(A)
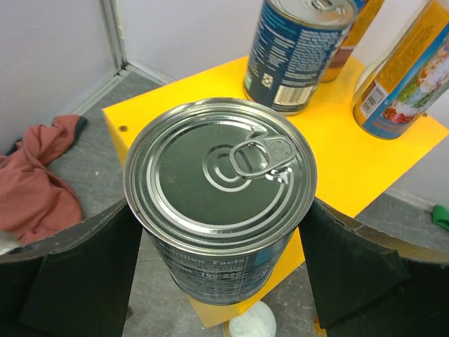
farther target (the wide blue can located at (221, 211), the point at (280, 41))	The point at (280, 41)
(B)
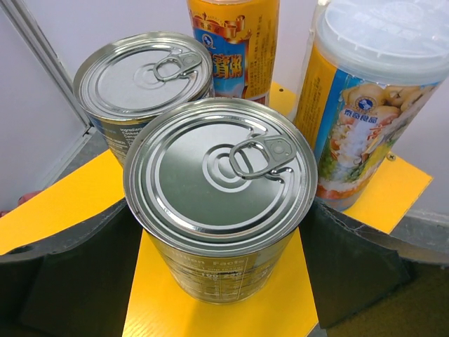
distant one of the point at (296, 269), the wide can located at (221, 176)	The point at (296, 269)
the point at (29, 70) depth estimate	62.7 cm
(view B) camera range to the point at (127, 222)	11.7 cm
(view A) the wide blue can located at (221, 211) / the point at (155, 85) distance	76.5 cm
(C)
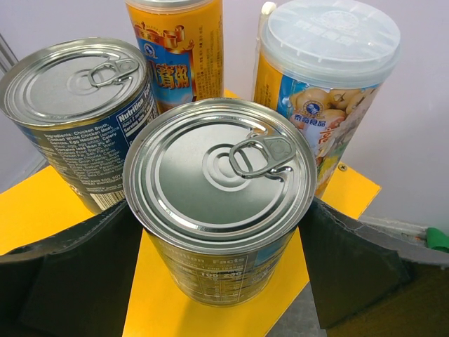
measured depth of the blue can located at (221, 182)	11.6 cm
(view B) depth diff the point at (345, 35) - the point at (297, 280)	-7.4 cm
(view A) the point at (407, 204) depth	70.0 cm
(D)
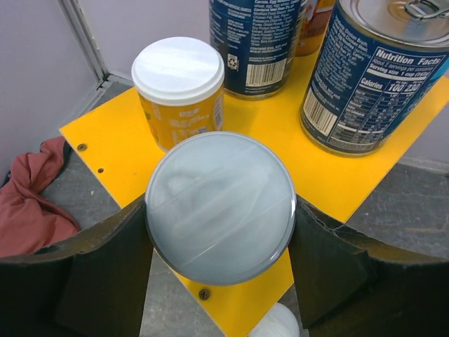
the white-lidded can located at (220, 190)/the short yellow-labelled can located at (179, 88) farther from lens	The short yellow-labelled can
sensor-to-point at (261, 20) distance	20.5 cm
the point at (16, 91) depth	60.5 cm
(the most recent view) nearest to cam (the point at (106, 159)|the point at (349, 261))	The point at (349, 261)
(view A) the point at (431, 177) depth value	63.6 cm
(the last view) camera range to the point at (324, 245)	8.6 cm
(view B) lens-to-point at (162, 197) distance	11.3 cm
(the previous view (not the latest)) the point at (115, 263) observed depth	10.5 cm
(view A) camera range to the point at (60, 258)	7.0 cm
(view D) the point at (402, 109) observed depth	19.0 cm
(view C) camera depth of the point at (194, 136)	12.8 cm
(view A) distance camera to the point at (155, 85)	80.2 cm
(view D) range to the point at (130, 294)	9.7 cm
